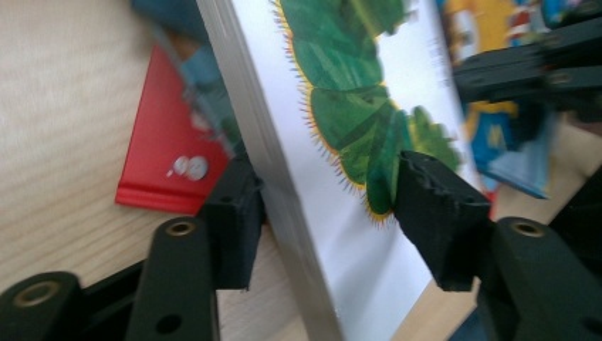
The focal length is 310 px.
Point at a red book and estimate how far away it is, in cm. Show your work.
Location: (176, 161)
Edge pixels: (135, 124), (220, 146)
Size in pixels = sqrt((220 - 135)^2 + (146 - 124)^2) = 88 px
Physical size: about 3.5 cm
Depth = focal length * physical size / size in pixels = 310 * 3.5 / 88 = 12.3 cm
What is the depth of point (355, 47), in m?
0.10
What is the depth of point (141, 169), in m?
0.12
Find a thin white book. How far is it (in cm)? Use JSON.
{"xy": [335, 66], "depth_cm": 9.4}
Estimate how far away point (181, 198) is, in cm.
13.0
